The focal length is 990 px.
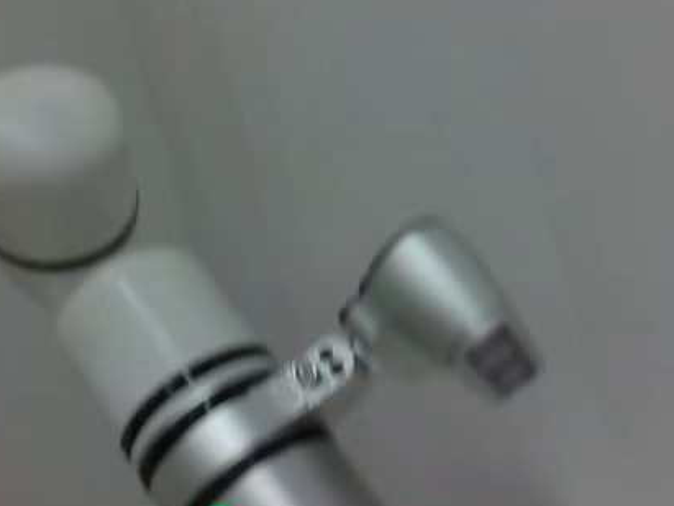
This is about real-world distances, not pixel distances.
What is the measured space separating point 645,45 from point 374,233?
1.254 feet

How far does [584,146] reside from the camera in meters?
0.629

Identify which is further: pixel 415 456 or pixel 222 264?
pixel 222 264

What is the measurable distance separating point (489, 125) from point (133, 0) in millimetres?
674

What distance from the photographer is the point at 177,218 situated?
1325 mm

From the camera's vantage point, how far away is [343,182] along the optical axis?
0.923 metres

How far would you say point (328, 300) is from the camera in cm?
103.4

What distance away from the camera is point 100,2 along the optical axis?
3.867ft

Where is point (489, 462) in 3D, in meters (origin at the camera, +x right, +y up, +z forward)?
(0.130, -0.179, 0.857)

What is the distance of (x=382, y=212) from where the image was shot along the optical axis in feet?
2.879

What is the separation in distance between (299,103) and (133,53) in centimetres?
37.5

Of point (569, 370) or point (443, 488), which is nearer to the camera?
point (569, 370)

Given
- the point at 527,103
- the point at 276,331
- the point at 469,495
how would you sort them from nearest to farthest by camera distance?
1. the point at 527,103
2. the point at 469,495
3. the point at 276,331

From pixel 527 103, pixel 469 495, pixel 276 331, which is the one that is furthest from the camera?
pixel 276 331

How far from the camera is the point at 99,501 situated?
50.34 inches

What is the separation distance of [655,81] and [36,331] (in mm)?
828

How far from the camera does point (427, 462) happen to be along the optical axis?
954 mm

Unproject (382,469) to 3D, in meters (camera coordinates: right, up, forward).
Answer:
(0.048, -0.223, 1.039)

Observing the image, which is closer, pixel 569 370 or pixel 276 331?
pixel 569 370

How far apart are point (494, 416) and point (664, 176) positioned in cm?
31.5

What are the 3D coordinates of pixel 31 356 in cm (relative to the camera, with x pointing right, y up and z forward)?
(-35.5, -12.0, 117.9)

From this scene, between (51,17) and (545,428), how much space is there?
2.430ft

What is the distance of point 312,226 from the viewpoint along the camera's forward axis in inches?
39.78
